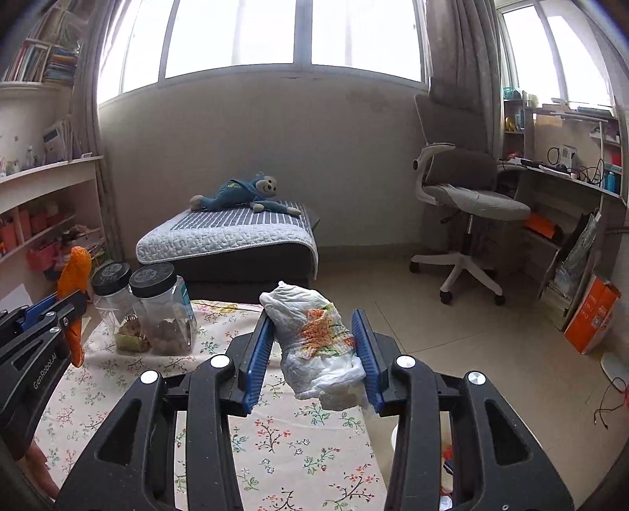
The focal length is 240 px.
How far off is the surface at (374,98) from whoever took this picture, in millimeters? 1072 millimeters
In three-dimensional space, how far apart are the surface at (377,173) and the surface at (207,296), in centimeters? 104.9 centimeters
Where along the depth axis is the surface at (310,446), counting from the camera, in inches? 9.8 inches
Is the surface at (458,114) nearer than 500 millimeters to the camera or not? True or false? false
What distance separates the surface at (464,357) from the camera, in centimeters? 68.4 centimeters
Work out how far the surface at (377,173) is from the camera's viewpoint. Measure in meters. 1.245 meters
